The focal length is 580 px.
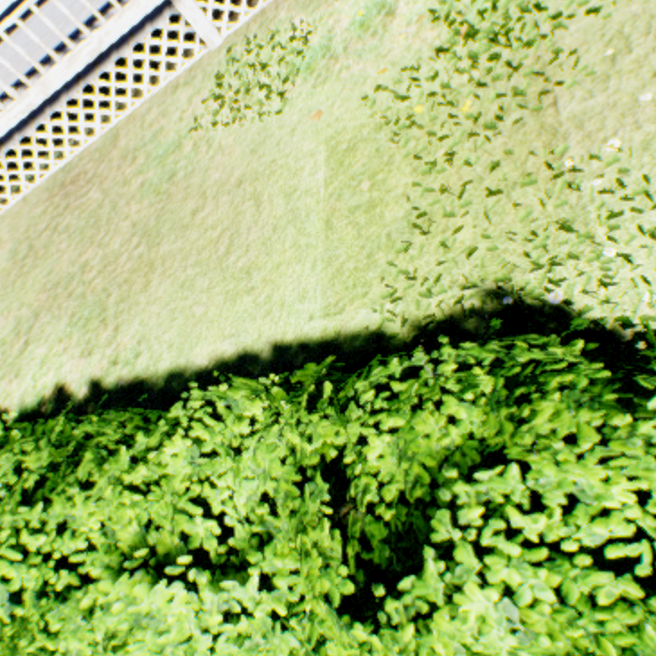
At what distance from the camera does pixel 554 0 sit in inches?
190

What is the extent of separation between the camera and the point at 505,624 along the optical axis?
156 centimetres

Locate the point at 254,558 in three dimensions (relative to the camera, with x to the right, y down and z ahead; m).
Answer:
(-0.26, 0.79, 2.03)

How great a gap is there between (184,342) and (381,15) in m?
3.98

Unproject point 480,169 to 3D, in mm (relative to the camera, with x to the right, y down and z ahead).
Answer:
(1167, -1238, 4471)

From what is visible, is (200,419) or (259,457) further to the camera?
(200,419)

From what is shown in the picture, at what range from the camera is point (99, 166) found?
24.7 feet

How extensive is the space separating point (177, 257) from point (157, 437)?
12.1 ft

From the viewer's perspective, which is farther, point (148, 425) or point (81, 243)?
point (81, 243)

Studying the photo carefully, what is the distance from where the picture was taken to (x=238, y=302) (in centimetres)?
513

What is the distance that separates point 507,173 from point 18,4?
10.0m

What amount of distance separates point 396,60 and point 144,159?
3.39 meters

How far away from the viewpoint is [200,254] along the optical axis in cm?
567

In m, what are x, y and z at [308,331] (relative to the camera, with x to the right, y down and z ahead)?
(-0.17, 0.01, 4.61)

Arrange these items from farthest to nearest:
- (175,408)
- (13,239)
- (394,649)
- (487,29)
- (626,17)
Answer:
(13,239) → (487,29) → (626,17) → (175,408) → (394,649)

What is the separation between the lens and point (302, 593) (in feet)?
6.89

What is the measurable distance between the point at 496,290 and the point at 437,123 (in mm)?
1755

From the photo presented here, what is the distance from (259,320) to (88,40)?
4.75 m

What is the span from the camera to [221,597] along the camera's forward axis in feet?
6.50

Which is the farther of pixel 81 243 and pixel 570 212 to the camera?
pixel 81 243

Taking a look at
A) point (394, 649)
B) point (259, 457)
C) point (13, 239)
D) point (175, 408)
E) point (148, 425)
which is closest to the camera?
point (394, 649)

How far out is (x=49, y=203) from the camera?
7.77 meters

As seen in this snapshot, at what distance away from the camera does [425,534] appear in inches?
75.0
